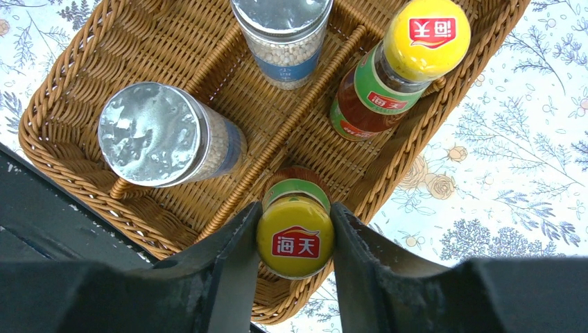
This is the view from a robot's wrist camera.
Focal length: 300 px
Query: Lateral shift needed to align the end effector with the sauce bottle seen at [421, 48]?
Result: 5.1 centimetres to the right
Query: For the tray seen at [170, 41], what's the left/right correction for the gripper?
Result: 13.0 centimetres to the left
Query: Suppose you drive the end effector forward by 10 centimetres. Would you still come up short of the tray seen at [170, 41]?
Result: yes
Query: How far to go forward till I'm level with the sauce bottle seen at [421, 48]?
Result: ~3.2 centimetres
